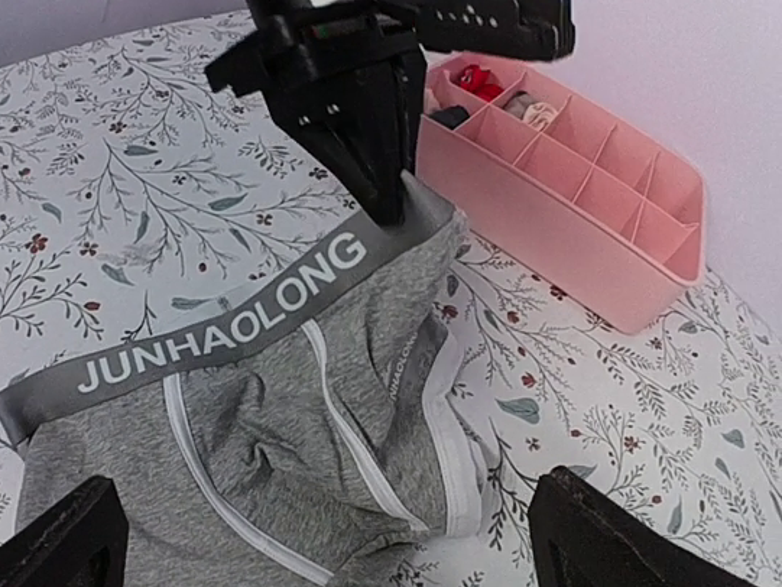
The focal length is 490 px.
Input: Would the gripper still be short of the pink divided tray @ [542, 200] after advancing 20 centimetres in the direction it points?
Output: Yep.
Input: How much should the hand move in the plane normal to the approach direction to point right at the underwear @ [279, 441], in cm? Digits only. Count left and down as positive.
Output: [2.4, 11.2]
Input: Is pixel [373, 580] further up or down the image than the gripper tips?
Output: Down.
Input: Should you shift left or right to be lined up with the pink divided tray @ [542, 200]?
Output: right
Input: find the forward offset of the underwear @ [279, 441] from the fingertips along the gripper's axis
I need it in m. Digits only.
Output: 0.123
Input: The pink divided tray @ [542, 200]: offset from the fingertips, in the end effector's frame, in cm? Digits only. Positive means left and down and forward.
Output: [-16.7, 2.4, 26.8]
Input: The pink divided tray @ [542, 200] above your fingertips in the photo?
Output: Yep.
